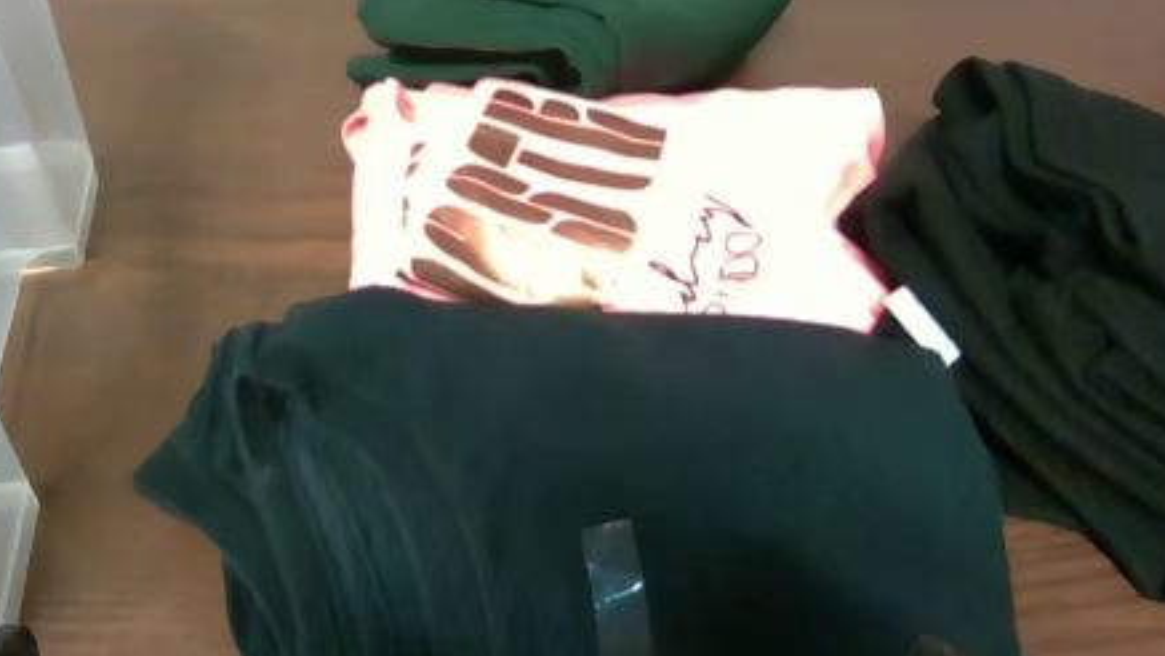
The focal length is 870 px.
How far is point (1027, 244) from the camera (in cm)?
25.0
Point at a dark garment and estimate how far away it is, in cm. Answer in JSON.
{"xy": [401, 454], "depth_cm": 21.3}
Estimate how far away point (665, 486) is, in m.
0.204
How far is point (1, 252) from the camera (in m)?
0.297
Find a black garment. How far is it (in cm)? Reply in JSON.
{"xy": [1099, 230], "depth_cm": 23.9}
